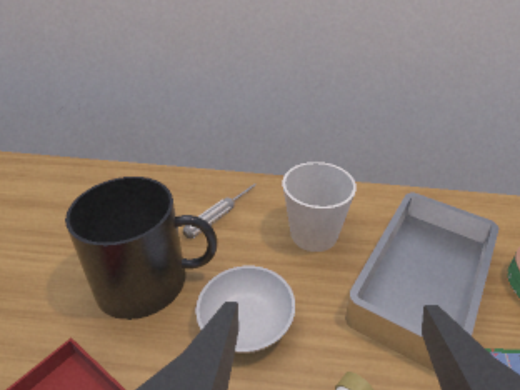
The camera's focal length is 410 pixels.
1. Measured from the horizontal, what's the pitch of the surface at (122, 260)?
90°
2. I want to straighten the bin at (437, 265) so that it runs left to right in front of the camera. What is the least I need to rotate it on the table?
56°
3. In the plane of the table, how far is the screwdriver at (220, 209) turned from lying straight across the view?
49°
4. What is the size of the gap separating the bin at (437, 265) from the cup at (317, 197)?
4.3cm
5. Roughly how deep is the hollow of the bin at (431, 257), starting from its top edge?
3.0cm
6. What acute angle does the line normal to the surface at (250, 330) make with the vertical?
1°
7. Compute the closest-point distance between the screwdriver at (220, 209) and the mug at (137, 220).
2.2cm
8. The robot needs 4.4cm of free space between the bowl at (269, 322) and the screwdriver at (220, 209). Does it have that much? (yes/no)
yes
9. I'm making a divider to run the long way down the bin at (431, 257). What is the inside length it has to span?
16.9cm
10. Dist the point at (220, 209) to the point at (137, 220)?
10.0cm
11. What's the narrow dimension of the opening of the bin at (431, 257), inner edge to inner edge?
9.2cm
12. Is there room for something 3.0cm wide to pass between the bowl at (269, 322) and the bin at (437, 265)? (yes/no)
yes
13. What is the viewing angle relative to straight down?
50°
